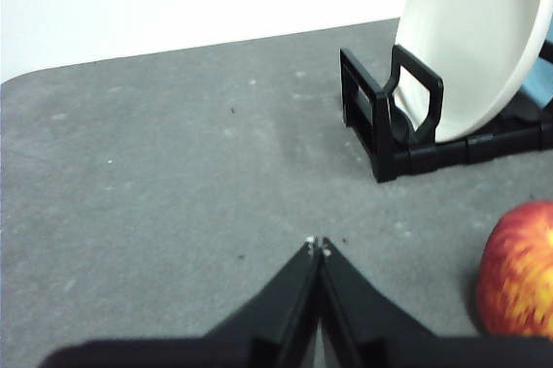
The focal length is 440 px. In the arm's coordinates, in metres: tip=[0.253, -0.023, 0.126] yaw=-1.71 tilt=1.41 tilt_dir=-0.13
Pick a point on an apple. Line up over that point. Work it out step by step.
Apple: pixel (549, 282)
Where the gripper would land: below the picture
Gap right in the picture ≈ 0.095 m
Gap up in the picture ≈ 0.041 m
Picture right, in the arm's axes = (cos(yaw), sin(yaw)) = (cos(-1.71), sin(-1.71)) = (-0.139, -0.990)
Picture up, in the arm's axes = (-sin(yaw), cos(yaw)) = (0.990, -0.139)
Move = gap right × picture right + gap up × picture up = 0.095 × (-0.139, -0.990) + 0.041 × (0.990, -0.139) = (0.027, -0.100) m
Target = tip + move = (0.253, -0.023) + (0.027, -0.100) = (0.280, -0.123) m
Distance to move = √(0.027² + (-0.100)²) = 0.104 m
Lined up before the move (within 0.02 m)? 0.104 ≥ 0.02, so no
